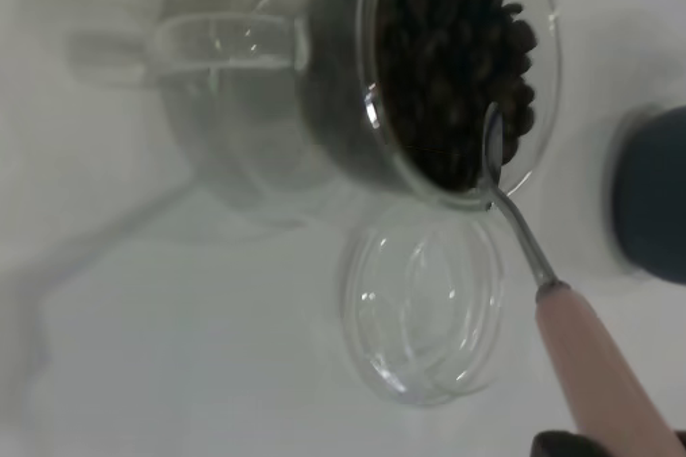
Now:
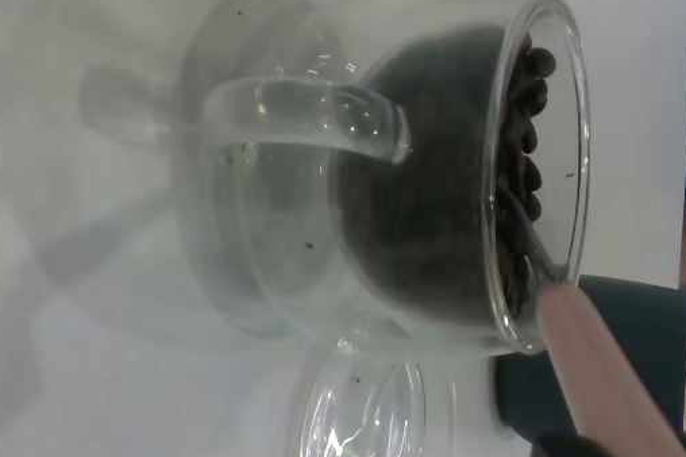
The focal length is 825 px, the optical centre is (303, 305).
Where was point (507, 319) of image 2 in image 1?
[429, 184]
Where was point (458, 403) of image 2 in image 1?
[566, 251]
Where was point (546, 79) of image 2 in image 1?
out of view
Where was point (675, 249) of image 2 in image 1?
out of view
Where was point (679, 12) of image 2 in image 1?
out of view
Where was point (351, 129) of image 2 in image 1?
[256, 50]
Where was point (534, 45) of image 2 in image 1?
out of view
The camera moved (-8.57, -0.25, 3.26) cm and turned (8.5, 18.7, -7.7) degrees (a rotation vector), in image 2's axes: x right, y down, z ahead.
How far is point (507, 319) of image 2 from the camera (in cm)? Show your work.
Same point in image 1: (429, 184)
Lens distortion: small
With the camera's turn undone = (429, 184) rotated by (-8.5, -18.7, 7.7) degrees = (164, 307)
Shift in x = 164 - 507 = -343 px
Pixels from centre = 164 - 303 = -139 px
Depth = (focal length * move right - pixels from centre * move ahead) / shift = (825 * (-8.57) - (-139) * 3.26) / (-343) = (-7070.25 - (-453.14)) / (-343) = -6617.11 / (-343) = 19.3 cm
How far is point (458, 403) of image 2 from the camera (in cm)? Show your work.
Same point in image 1: (566, 251)
Lens distortion: small
With the camera's turn undone = (566, 251) rotated by (-8.5, -18.7, 7.7) degrees = (286, 390)
Shift in x = 286 - 458 = -172 px
Pixels from centre = 286 - 303 = -17 px
Depth = (focal length * move right - pixels from centre * move ahead) / shift = (825 * (-8.57) - (-17) * 3.26) / (-172) = (-7070.25 - (-55.42)) / (-172) = -7014.83 / (-172) = 40.8 cm
